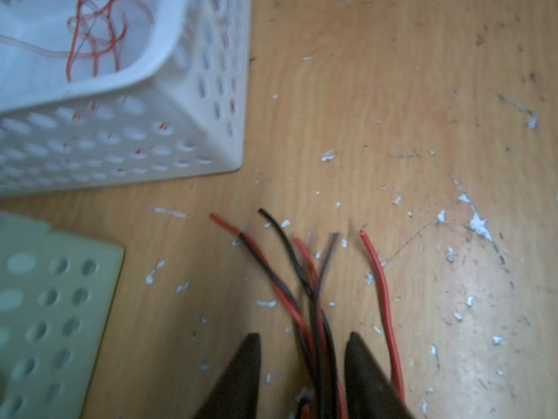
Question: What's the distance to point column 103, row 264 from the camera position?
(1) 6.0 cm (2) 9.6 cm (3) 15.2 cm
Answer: 3

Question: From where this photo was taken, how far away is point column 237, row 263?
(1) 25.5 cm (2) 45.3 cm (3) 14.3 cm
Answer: 3

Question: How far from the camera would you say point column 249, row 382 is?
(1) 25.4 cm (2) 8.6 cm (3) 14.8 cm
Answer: 2

